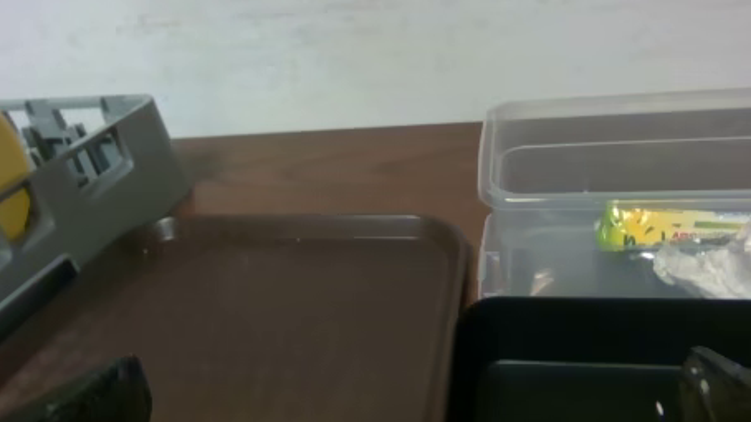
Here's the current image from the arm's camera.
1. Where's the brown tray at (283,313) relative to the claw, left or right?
Left
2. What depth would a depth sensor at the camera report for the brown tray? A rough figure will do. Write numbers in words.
Thirty-seven centimetres
